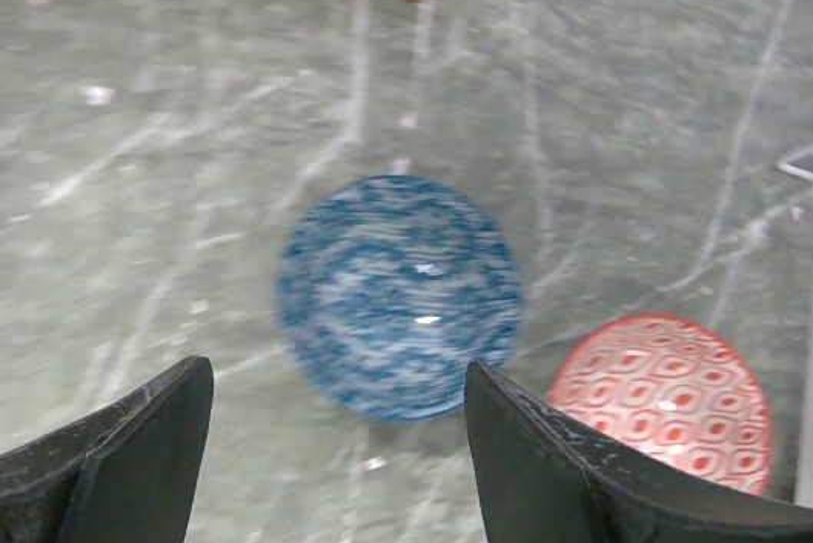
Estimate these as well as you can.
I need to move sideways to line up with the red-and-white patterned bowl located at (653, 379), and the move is one hundred seventy-two millimetres right.
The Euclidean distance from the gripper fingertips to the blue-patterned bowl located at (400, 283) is one hundred ninety millimetres.
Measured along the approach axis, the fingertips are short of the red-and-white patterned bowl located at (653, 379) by one hundred four millimetres.
